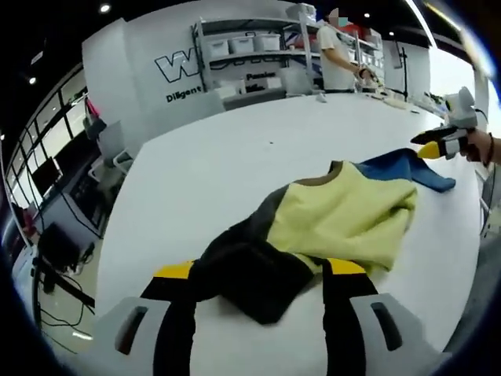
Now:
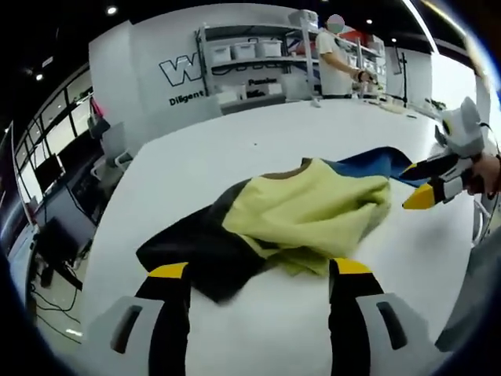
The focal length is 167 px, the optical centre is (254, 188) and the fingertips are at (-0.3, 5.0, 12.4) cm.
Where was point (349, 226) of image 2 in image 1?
[391, 236]
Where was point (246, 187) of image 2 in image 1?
[286, 196]
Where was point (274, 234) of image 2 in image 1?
[329, 251]
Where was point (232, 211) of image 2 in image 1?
[274, 224]
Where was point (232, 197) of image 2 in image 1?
[273, 208]
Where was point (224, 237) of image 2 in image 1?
[274, 256]
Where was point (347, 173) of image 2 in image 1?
[374, 176]
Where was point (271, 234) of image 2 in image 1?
[326, 251]
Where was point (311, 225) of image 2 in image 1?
[359, 237]
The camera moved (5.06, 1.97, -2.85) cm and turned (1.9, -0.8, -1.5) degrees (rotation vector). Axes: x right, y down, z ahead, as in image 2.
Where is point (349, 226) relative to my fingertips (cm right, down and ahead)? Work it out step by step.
Same point in image 1: (391, 236)
Lens distortion: too large to triangulate
Estimated depth ≈ 16.0 cm
Right of the camera ≈ 10.4 cm
Down from the camera ≈ 4.1 cm
From the fingertips = (right, down, depth) - fingertips = (10.4, 4.1, 16.0) - (-0.3, 5.0, 12.4) = (10.7, -0.9, 3.6) cm
If I closed now, would that point be between the fingertips? no
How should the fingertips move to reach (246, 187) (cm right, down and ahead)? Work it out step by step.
Same point in image 1: (286, 196)
Lens distortion: small
With the camera's turn undone = (286, 196) rotated by (-1.9, 0.8, 1.5) degrees = (288, 202)
Parallax in x = 288 - 246 = 42 px
Pixels from centre = 288 - 254 = 34 px
Depth = (focal length × move right - pixels from centre × move ahead) / parallax = (167 × 5.06 - 34 × (-2.85)) / 42 = (845.02 - (-96.9)) / 42 = 941.92 / 42 = 22.4 cm
Right of the camera = (x - centre x) × depth / focal length = (246 - 254) × 22.4 / 167 = -1.1 cm
Down from the camera = (y - centre y) × depth / focal length = (187 - 188) × 22.4 / 167 = -0.1 cm
From the fingertips = (right, down, depth) - fingertips = (-1.1, -0.1, 22.4) - (-0.3, 5.0, 12.4) = (-0.8, -5.1, 10.0) cm
If I closed now, would that point be between the fingertips? no
